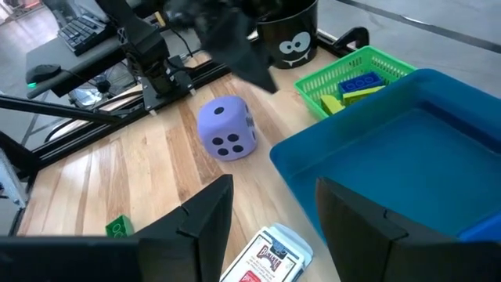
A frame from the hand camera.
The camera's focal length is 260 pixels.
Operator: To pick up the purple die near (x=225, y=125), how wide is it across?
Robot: About 0.090 meters.
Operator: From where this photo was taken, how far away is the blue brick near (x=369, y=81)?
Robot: About 0.426 meters.
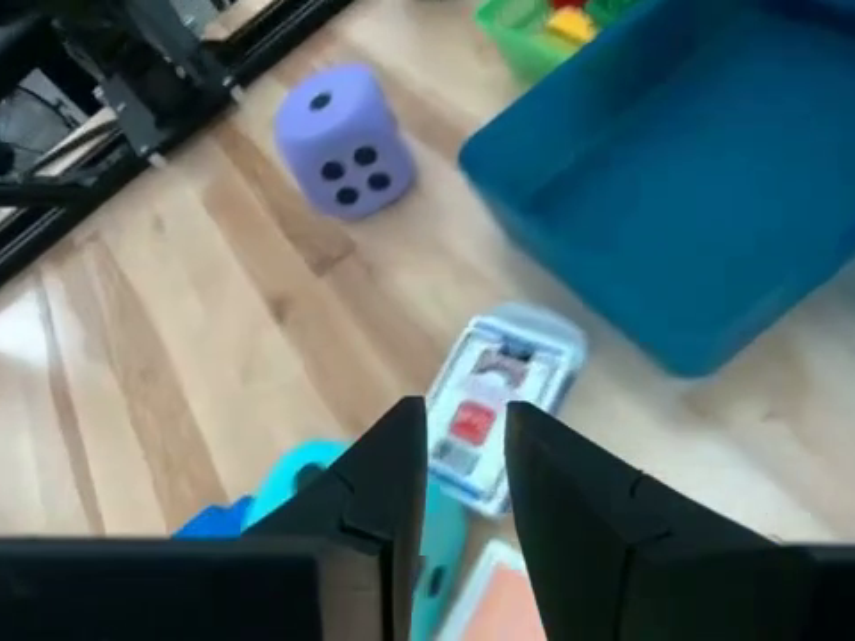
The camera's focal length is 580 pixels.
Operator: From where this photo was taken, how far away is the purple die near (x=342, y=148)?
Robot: About 0.390 meters.
